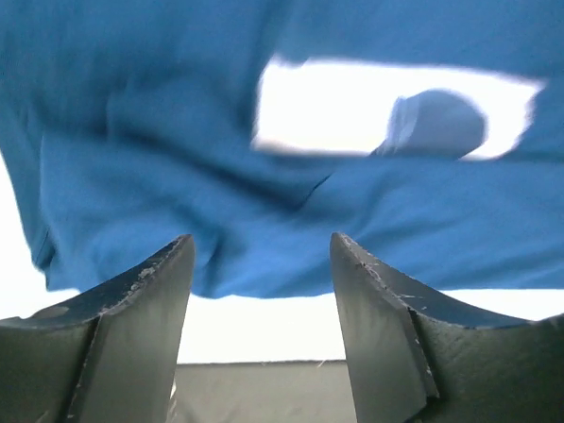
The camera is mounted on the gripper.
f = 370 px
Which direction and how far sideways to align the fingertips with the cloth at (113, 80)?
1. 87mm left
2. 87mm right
1.

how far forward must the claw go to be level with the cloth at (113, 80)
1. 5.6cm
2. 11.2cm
2.

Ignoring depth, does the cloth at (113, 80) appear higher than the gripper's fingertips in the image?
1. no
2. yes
2.

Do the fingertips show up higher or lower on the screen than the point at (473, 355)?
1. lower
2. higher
2.

